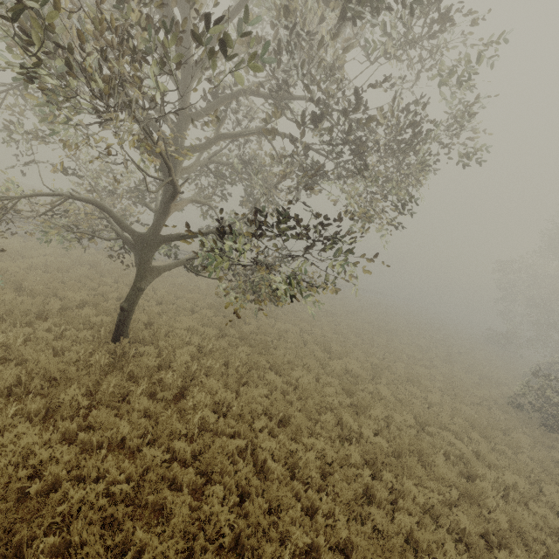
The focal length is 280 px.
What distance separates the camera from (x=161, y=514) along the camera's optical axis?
483 centimetres

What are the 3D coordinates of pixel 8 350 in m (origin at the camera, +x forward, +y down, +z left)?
(7.03, 1.79, 6.82)

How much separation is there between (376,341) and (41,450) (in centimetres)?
1854

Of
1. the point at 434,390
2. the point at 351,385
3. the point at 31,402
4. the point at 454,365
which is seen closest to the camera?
the point at 31,402

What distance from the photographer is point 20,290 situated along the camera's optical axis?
10.6 meters

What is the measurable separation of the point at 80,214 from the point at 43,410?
6.03 metres

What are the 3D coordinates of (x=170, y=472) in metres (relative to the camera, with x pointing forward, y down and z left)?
(5.50, 3.80, 2.14)

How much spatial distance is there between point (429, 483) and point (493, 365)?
22.7 meters

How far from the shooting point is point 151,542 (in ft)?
13.1

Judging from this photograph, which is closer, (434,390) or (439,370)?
(434,390)

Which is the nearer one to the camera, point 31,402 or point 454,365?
point 31,402

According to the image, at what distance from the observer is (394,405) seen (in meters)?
11.2

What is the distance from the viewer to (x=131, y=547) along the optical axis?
402cm

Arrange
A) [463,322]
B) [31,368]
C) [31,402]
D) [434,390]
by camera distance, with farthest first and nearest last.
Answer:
1. [463,322]
2. [434,390]
3. [31,368]
4. [31,402]

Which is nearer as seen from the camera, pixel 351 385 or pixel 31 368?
pixel 31 368

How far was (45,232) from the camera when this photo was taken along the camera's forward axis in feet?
28.8

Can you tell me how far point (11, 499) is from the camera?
4.19 m

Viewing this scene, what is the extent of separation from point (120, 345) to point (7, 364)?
2.46m

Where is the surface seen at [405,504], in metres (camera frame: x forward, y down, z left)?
(6.36, 5.12, -2.87)

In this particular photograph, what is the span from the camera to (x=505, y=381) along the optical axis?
1994 centimetres

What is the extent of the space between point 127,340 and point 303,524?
655 cm

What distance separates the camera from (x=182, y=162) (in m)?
8.41

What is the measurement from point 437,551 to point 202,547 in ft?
15.4
